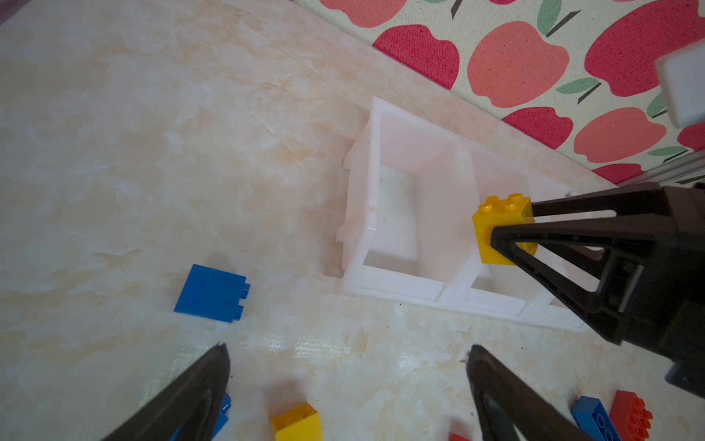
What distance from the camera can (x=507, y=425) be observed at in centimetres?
7.8

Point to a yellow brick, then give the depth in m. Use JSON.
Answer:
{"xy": [486, 239], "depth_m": 0.190}

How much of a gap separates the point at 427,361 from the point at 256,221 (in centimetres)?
22.4

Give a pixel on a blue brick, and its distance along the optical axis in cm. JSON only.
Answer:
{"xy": [209, 294], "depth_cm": 17.8}

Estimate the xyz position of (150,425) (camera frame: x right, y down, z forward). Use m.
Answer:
(-0.047, 0.047, 0.059)

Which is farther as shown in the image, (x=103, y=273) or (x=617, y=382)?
(x=617, y=382)

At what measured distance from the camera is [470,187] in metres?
0.267

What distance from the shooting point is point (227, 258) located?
22.0 cm

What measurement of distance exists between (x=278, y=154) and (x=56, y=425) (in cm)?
24.6

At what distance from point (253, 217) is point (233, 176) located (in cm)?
4.6

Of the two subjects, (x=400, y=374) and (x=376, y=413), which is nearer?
(x=376, y=413)

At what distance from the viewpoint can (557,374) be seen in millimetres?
329

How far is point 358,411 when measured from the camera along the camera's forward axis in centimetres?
21.8

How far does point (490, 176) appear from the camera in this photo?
341 mm

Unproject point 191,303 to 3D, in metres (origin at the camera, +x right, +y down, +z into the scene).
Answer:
(-0.108, 0.057, 0.172)

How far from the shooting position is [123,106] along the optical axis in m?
0.231

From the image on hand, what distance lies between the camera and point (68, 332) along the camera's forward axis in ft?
0.542

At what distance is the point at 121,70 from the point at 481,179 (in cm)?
43.4

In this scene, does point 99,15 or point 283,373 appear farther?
point 99,15

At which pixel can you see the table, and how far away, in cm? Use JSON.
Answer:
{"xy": [152, 133], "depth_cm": 23.3}
